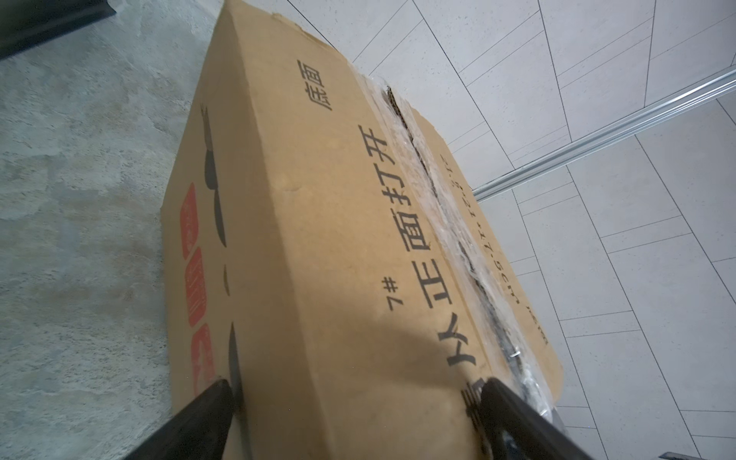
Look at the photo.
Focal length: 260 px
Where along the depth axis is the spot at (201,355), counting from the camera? Around 13.4 cm.
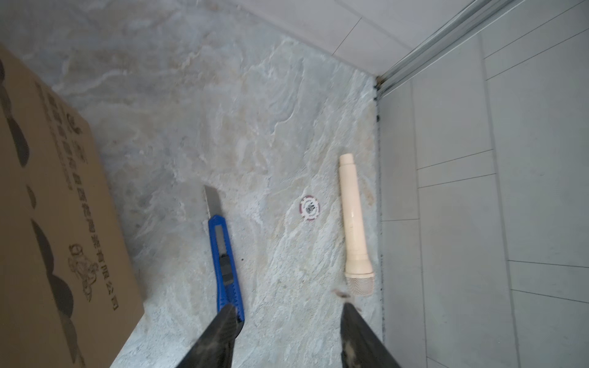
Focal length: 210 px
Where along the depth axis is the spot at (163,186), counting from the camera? Around 27.5 cm.
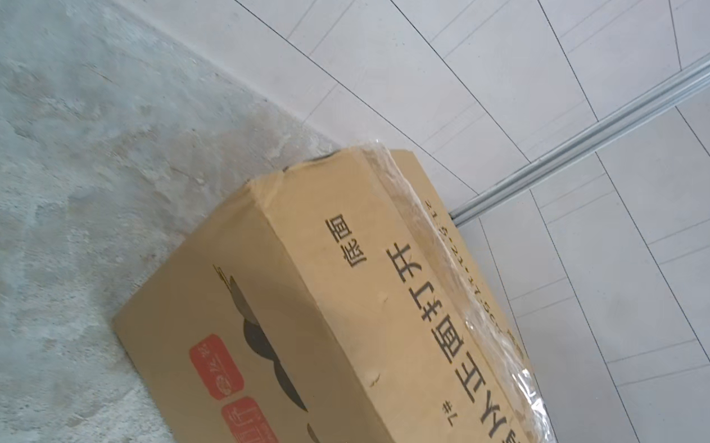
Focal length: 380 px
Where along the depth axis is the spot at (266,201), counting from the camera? Around 17.9 cm.
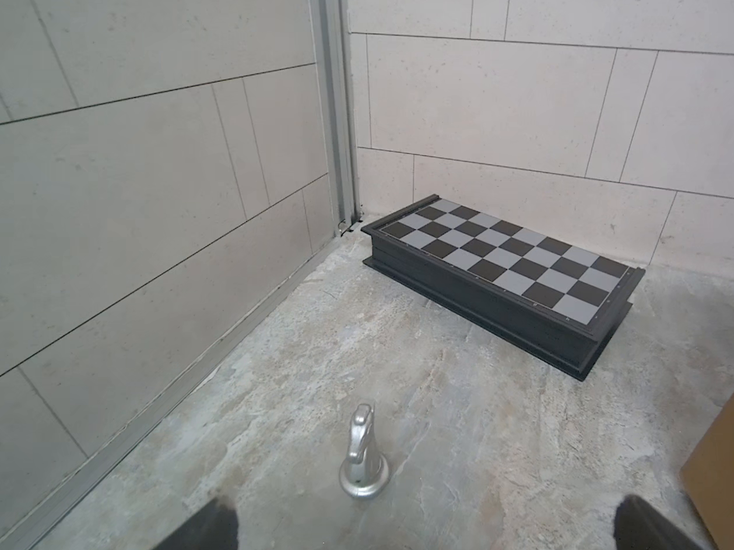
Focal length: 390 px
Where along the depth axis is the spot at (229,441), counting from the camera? Around 26.9 cm.
